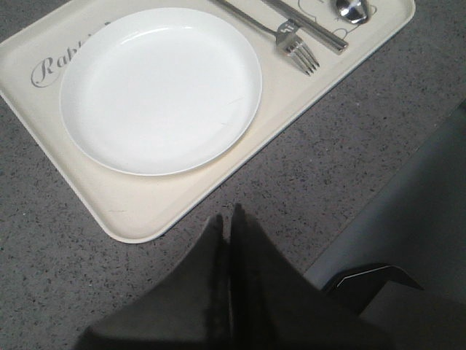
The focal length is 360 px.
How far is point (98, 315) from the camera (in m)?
0.266
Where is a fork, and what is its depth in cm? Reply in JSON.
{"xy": [288, 43], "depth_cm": 34.4}
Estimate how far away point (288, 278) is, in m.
0.074
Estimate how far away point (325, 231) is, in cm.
28.3
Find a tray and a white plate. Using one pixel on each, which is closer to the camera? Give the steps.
Tray: pixel (135, 208), depth ~ 29.6 cm
White plate: pixel (161, 91), depth ~ 34.4 cm
Comparison: 29.6 < 34.4
Answer: tray
